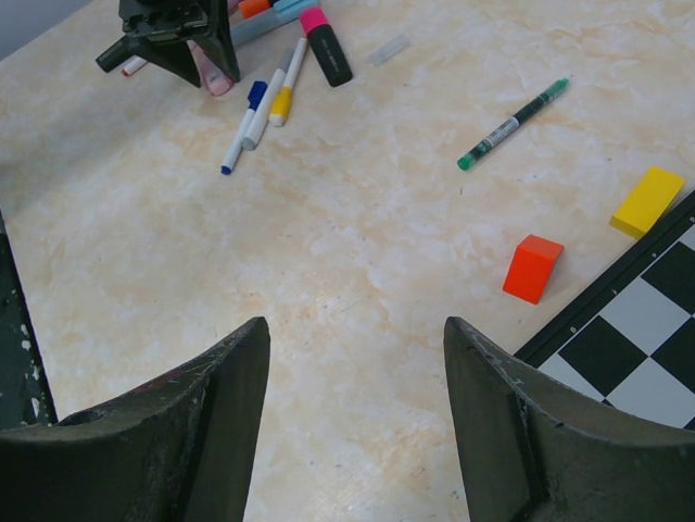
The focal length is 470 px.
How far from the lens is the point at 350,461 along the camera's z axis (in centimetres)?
30.1

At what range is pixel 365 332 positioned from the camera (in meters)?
0.336

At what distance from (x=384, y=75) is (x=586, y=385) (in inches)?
12.61

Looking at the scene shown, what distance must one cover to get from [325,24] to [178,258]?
0.271m

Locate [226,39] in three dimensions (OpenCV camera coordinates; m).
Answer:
(-0.116, -0.213, 0.458)

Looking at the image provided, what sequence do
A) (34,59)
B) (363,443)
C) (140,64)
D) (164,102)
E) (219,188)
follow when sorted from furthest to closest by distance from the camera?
(34,59) → (140,64) → (164,102) → (219,188) → (363,443)

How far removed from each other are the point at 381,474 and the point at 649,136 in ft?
1.017

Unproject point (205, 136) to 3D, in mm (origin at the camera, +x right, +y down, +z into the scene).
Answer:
(-139, -123, 470)

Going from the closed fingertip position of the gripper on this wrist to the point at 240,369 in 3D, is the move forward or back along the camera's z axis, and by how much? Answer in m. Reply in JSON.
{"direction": "back", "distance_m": 0.037}

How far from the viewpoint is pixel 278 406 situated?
1.083ft

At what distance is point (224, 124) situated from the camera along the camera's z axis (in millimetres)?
472

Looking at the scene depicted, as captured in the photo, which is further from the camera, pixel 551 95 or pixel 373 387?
pixel 551 95

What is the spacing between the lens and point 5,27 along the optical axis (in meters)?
0.670

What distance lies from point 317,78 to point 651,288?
1.133 feet

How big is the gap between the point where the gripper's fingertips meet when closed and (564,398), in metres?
0.075

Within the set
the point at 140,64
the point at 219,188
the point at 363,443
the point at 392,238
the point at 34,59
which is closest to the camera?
the point at 363,443

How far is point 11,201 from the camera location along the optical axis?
0.509m

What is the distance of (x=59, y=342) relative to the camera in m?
0.409

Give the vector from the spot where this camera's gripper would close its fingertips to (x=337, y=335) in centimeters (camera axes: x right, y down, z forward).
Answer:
(-1.0, 3.2, 19.2)

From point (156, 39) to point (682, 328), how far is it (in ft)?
1.507

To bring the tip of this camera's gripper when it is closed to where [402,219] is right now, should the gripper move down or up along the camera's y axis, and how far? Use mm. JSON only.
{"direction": "up", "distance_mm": 54}

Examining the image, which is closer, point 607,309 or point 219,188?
point 607,309

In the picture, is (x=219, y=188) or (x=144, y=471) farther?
(x=219, y=188)

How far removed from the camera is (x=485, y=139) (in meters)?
0.369

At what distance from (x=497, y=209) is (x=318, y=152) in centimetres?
16.7

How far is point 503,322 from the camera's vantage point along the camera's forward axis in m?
0.312

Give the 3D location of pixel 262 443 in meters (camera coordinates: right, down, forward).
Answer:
(-0.058, 0.124, 0.322)
